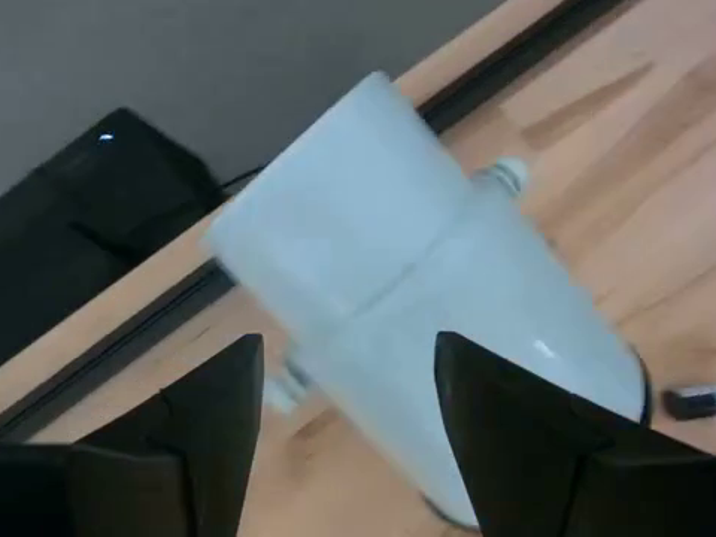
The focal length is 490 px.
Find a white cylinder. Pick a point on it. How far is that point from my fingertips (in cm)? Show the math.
Where the fingertips would meet: at (353, 358), depth ~ 11.0 cm
White cylinder: at (425, 300), depth ~ 14.6 cm
Forward = object depth - fingertip depth = 14.6 - 11.0 = 3.6 cm
Right of the fingertips ~ 2.5 cm
Down from the fingertips ~ -1.1 cm
Total distance = sqrt(forward**2 + right**2 + down**2) = sqrt(3.6**2 + 2.5**2 + (-1.1)**2) = 4.5 cm
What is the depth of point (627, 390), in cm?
16.5
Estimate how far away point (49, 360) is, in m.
0.285
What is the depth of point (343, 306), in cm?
14.9
